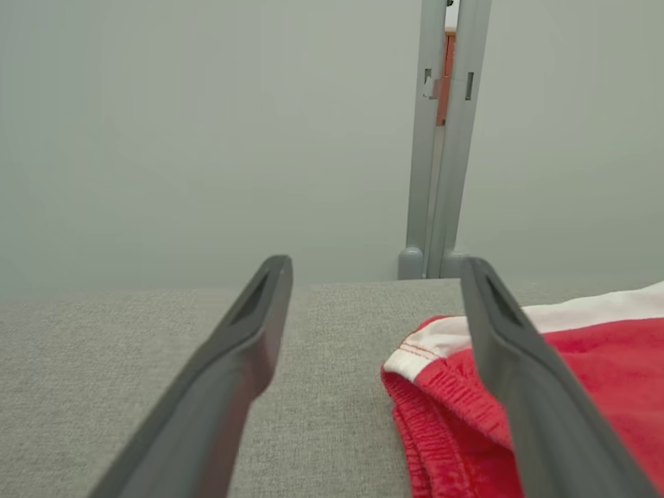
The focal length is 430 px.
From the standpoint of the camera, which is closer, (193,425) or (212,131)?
(193,425)

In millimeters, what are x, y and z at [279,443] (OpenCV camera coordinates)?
(-25, 93, 202)

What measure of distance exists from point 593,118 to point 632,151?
0.086 m

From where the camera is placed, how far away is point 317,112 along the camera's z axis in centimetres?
55.5

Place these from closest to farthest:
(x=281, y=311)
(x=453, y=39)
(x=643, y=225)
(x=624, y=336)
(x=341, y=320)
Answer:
1. (x=281, y=311)
2. (x=624, y=336)
3. (x=341, y=320)
4. (x=453, y=39)
5. (x=643, y=225)

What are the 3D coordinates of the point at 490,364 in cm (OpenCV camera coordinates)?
(3.2, 2.3, 8.2)

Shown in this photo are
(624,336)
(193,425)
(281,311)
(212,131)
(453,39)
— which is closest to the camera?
(193,425)

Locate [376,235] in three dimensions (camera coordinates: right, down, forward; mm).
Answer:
(69, -22, 639)

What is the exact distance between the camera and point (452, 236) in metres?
0.638

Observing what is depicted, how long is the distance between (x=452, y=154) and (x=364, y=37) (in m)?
0.194

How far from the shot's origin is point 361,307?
0.308m

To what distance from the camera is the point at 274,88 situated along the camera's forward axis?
53.9 cm

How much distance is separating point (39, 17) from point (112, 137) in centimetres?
15.0

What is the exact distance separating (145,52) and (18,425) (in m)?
0.446

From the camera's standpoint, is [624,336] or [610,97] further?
[610,97]

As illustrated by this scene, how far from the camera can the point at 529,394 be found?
0.226ft

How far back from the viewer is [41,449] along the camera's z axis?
207 millimetres

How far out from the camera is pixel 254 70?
529mm

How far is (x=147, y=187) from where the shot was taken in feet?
1.951

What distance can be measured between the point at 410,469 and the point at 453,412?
0.031 metres

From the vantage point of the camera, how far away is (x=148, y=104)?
545 mm

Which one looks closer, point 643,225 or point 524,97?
point 524,97

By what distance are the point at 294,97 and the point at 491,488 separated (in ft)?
1.631
